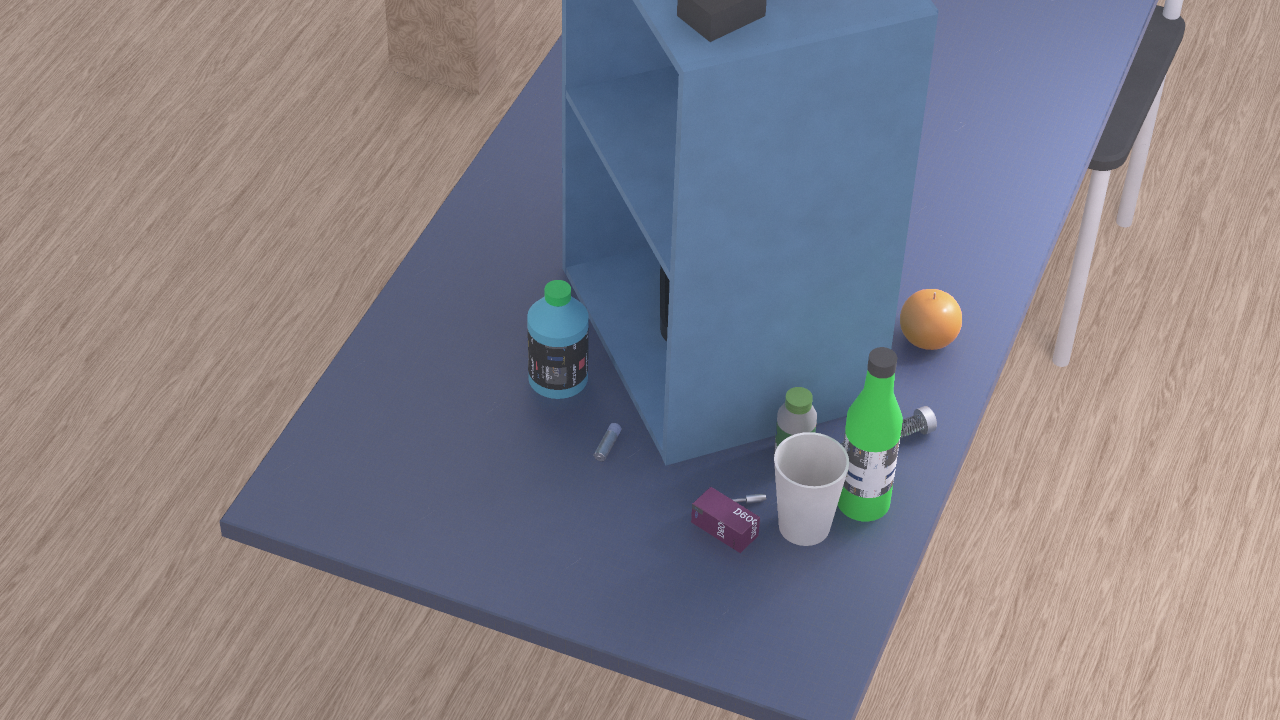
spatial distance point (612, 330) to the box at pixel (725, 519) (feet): 1
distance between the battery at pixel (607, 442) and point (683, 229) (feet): 1
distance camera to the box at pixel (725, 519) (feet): 9
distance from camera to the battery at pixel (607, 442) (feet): 9
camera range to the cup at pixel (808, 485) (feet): 9
